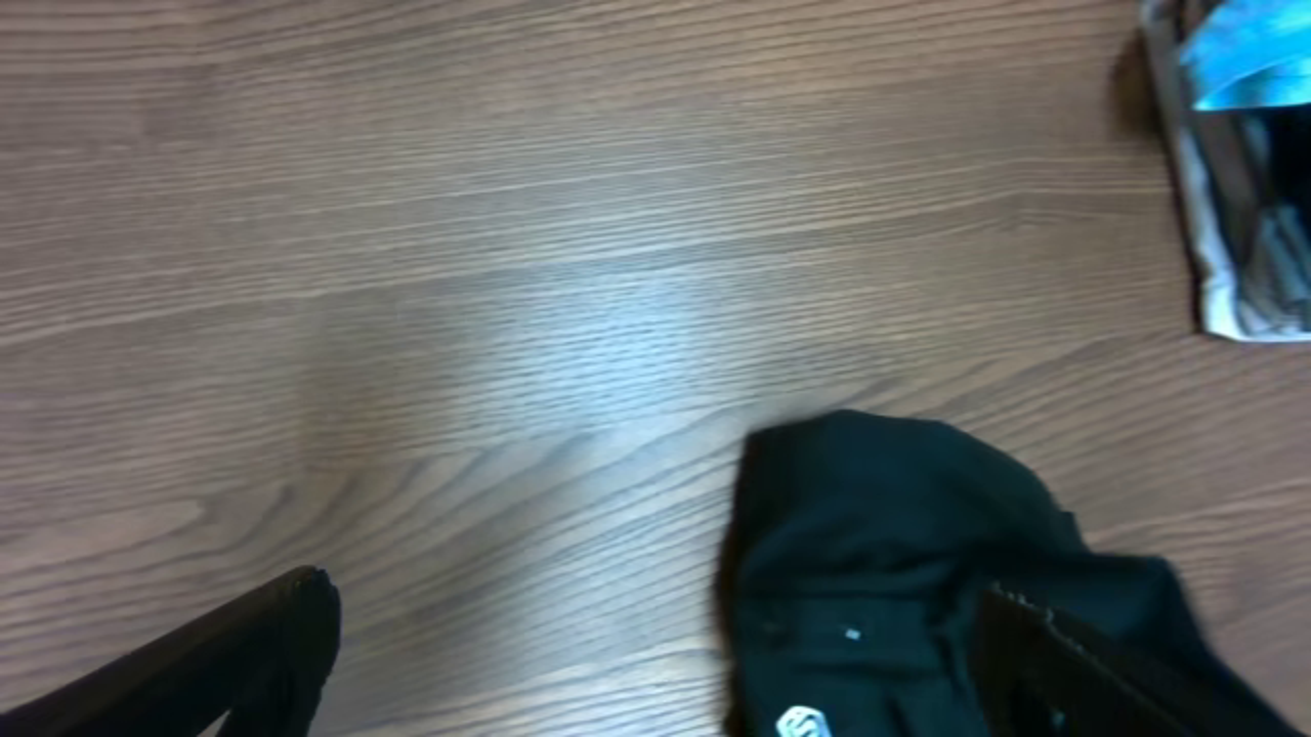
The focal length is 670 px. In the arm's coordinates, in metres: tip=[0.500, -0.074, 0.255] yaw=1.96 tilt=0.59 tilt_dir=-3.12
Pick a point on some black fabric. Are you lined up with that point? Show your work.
Black fabric: at (894, 518)
Where the gripper would land: (538, 478)
Offset right in the image ~ 0.178 m
Offset up in the image ~ -0.020 m
Image right, in the arm's axes = (cos(yaw), sin(yaw)) = (cos(1.96), sin(1.96)) = (-0.379, 0.925)
Image up, in the arm's axes = (-sin(yaw), cos(yaw)) = (-0.925, -0.379)
Move = offset right * image right + offset up * image up = 0.178 * (-0.379, 0.925) + (-0.020) * (-0.925, -0.379) = (-0.049, 0.172) m
Goal = tip + move = (0.500, -0.074) + (-0.049, 0.172) = (0.451, 0.098) m
Length of the move = sqrt((-0.049)**2 + 0.172**2) = 0.179 m
Lined up (within 0.02 m)? 0.179 >= 0.02, so no
